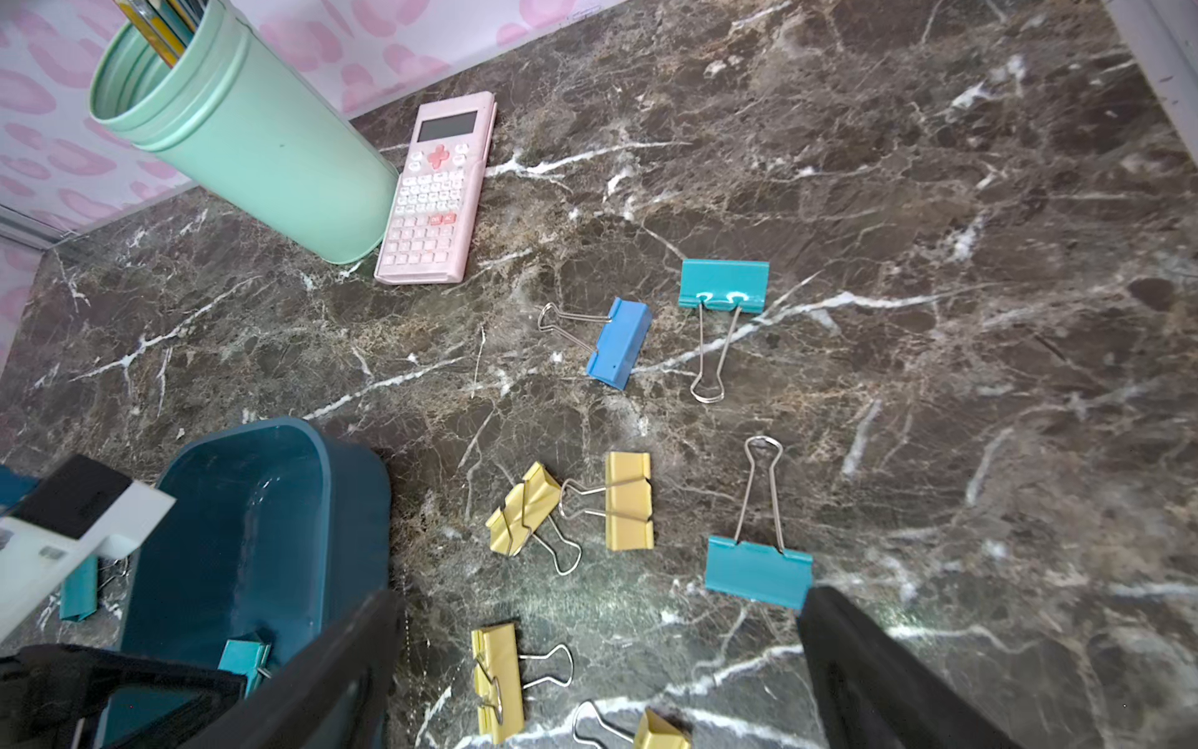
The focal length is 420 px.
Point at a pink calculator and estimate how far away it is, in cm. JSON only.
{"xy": [426, 243], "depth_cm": 33.6}
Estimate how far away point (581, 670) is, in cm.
23.9
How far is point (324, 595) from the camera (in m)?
0.226
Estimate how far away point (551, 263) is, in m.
0.314
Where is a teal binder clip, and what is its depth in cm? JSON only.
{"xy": [721, 284], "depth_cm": 25.3}
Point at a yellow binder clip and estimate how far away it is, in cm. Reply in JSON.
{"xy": [626, 513], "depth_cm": 23.7}
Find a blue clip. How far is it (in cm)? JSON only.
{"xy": [621, 336], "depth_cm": 26.4}
